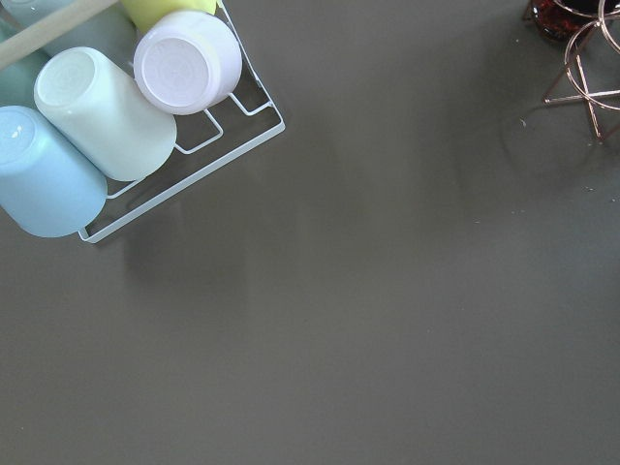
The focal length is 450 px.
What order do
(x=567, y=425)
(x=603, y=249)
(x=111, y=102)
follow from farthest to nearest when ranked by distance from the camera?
(x=603, y=249), (x=567, y=425), (x=111, y=102)

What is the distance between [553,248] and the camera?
394 millimetres

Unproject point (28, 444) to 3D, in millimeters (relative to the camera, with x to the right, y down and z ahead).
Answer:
(-260, 193, 413)

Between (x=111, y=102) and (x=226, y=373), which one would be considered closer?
(x=111, y=102)

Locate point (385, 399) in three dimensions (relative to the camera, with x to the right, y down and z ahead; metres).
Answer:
(0.064, 0.141, 0.385)

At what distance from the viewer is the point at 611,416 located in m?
0.36

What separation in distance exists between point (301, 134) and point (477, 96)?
17.1cm

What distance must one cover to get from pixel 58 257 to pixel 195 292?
148 mm

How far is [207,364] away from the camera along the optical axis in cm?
40.9

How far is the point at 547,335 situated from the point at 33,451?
471 mm

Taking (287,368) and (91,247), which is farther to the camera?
(91,247)

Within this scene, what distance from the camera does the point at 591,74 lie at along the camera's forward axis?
422 millimetres

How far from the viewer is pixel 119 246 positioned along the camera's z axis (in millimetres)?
443

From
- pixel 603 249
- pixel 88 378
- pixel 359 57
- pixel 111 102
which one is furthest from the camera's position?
pixel 359 57

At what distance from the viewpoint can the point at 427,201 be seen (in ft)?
1.36

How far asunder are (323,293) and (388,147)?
0.498 feet

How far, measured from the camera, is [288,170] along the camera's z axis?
0.44 meters

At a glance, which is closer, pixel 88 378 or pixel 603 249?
pixel 603 249

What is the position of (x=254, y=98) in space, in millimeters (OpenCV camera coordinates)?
(-57, -138, 455)

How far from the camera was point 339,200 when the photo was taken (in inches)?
16.76

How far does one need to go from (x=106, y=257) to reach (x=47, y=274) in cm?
6.2

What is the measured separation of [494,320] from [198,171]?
1.002ft

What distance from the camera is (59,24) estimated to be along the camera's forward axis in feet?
0.99
